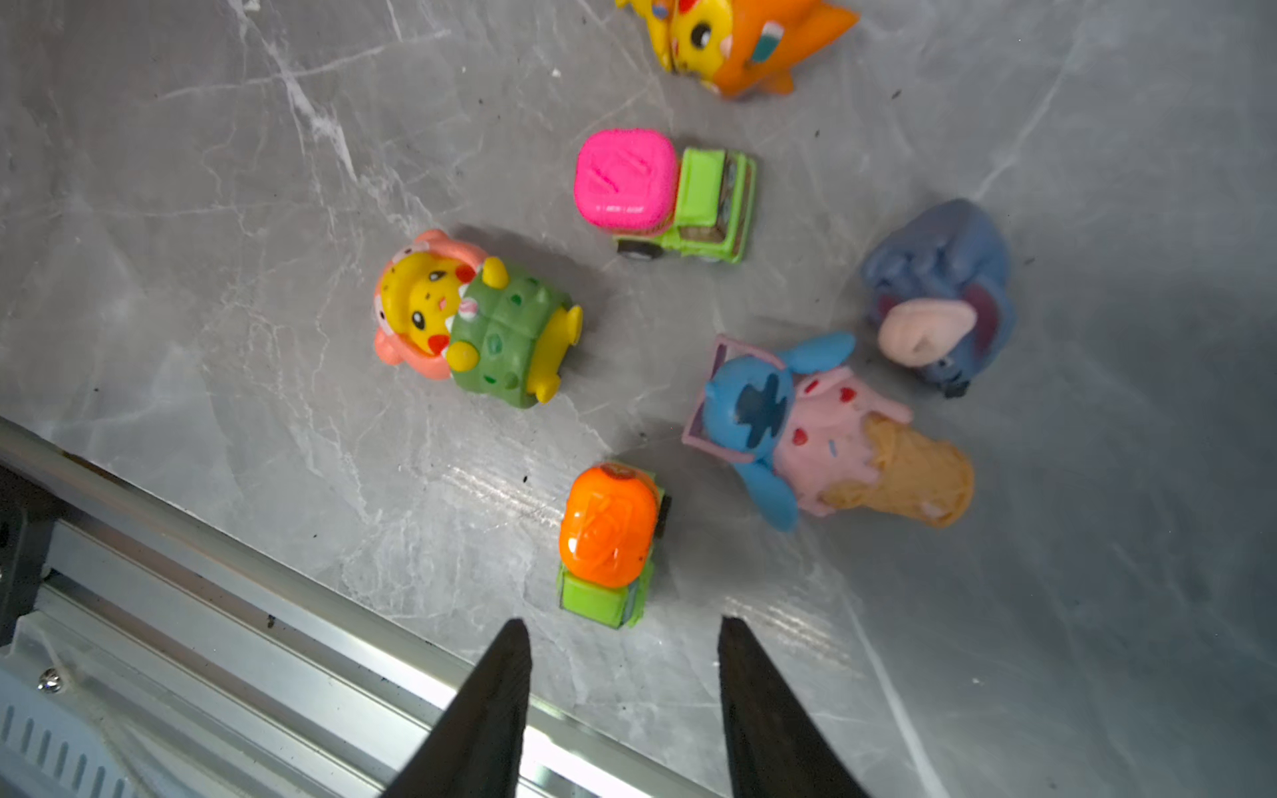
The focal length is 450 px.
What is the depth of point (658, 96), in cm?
15.5
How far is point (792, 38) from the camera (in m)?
0.12
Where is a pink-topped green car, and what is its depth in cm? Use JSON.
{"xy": [663, 197], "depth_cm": 12.3}
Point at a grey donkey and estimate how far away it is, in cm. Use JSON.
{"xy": [939, 298], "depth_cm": 11.7}
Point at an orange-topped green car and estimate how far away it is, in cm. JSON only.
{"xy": [608, 545], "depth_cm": 12.3}
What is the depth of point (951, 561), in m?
0.14
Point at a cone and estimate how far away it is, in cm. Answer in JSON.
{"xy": [816, 429], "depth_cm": 11.3}
